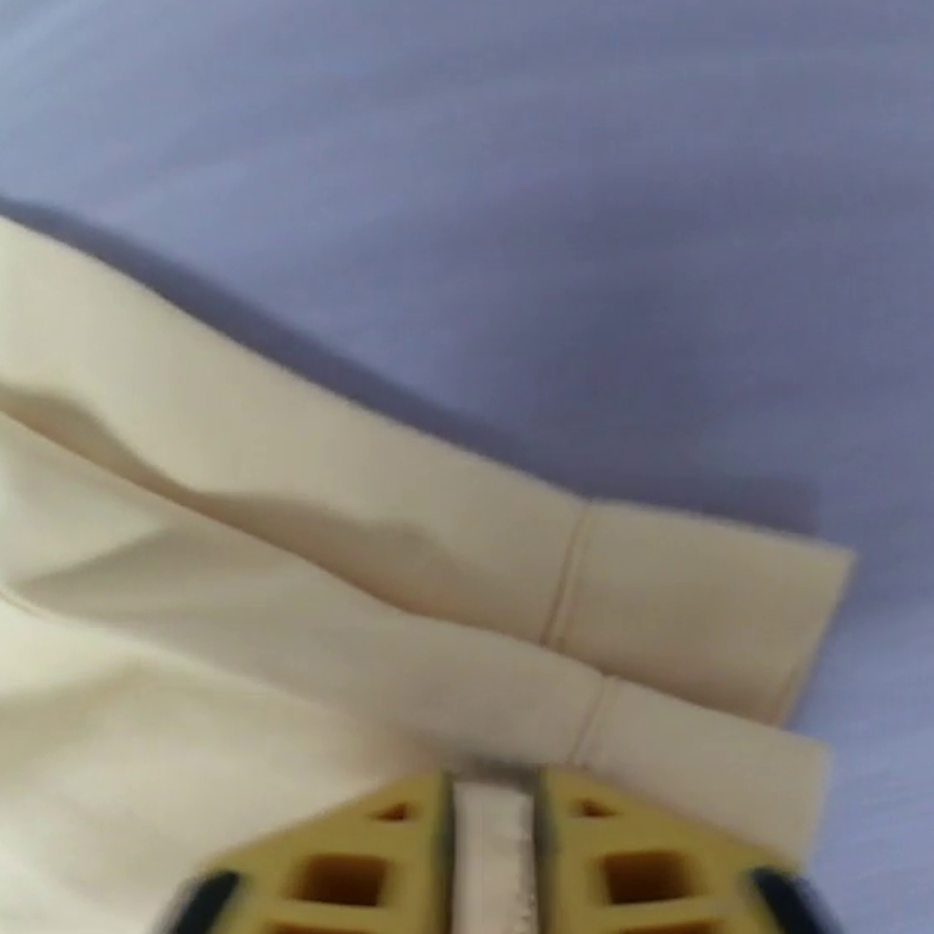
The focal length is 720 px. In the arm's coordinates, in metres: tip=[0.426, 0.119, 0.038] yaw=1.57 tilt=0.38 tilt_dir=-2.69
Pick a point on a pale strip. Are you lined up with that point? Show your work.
Pale strip: at (493, 863)
Where the gripper would land: (529, 780)
Error right in the image ≈ -0.005 m
Error up in the image ≈ -0.015 m
Image right, in the arm's axes = (cos(yaw), sin(yaw)) = (cos(1.57), sin(1.57)) = (0.001, 1.000)
Image up, in the arm's axes = (-sin(yaw), cos(yaw)) = (-1.000, 0.001)
Move = error right × image right + error up × image up = -0.005 × (0.001, 1.000) + (-0.015) × (-1.000, 0.001) = (0.015, -0.005) m
New position = tip + move = (0.426, 0.119) + (0.015, -0.005) = (0.441, 0.114) m
Distance to move = √(0.015² + (-0.005)²) = 0.016 m
Lined up (within 0.02 m)? 0.016 < 0.02, so yes
